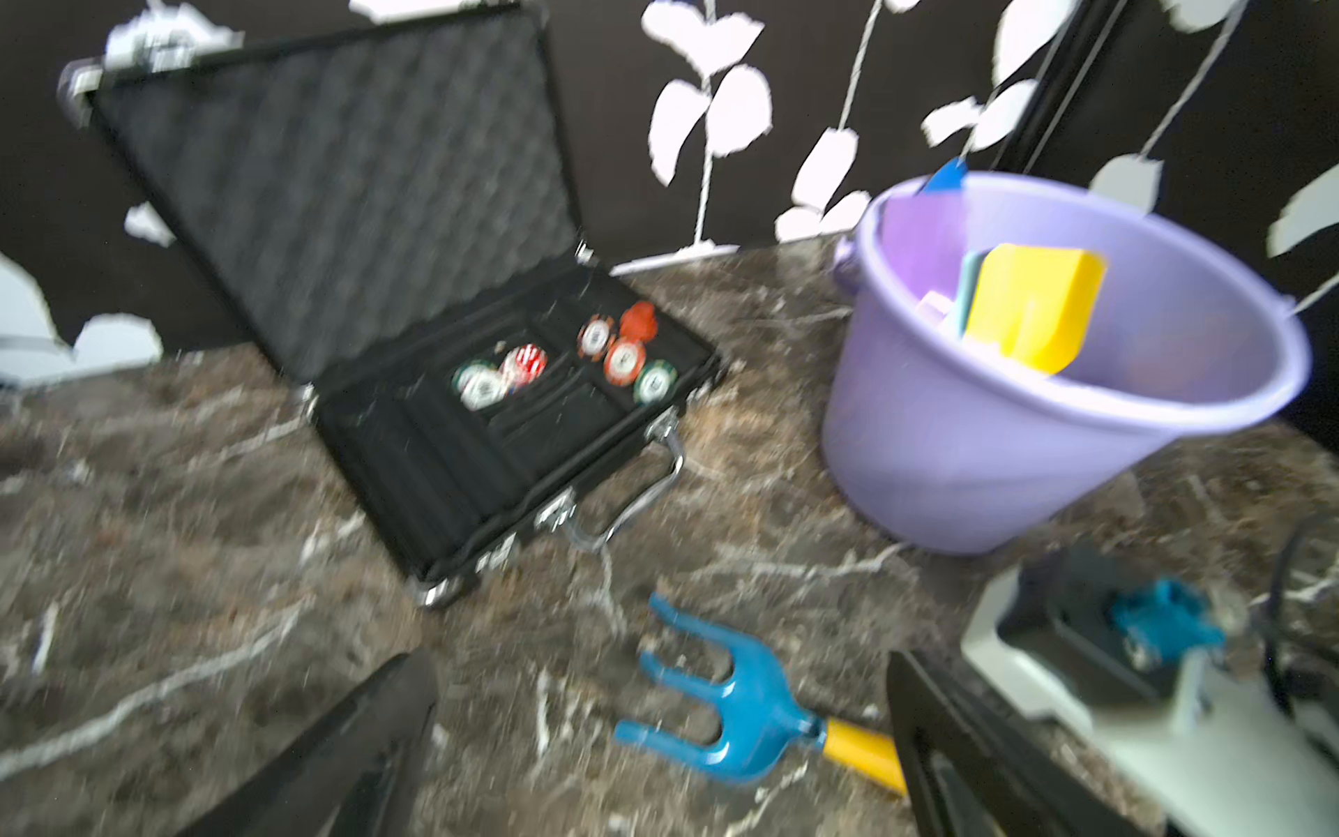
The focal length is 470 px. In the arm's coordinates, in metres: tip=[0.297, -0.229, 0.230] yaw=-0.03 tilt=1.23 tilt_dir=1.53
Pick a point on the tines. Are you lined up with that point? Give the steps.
Tines: pixel (652, 734)
Where the gripper would land if lowered straight down: (642, 802)
Offset right in the image ≈ 0.005 m
Offset up in the image ≈ 0.029 m
Image right, in the arm's axes = (cos(yaw), sin(yaw)) = (cos(-0.03), sin(-0.03)) = (1.000, -0.030)
Image up, in the arm's axes = (-sin(yaw), cos(yaw)) = (0.030, 1.000)
Move = offset right × image right + offset up × image up = 0.005 × (1.000, -0.030) + 0.029 × (0.030, 1.000) = (0.006, 0.029) m
Goal = tip + move = (0.297, -0.229) + (0.006, 0.029) = (0.303, -0.200) m
Distance to move = √(0.006² + 0.029²) = 0.030 m
Lined up (within 0.02 m)? 0.030 ≥ 0.02, so no
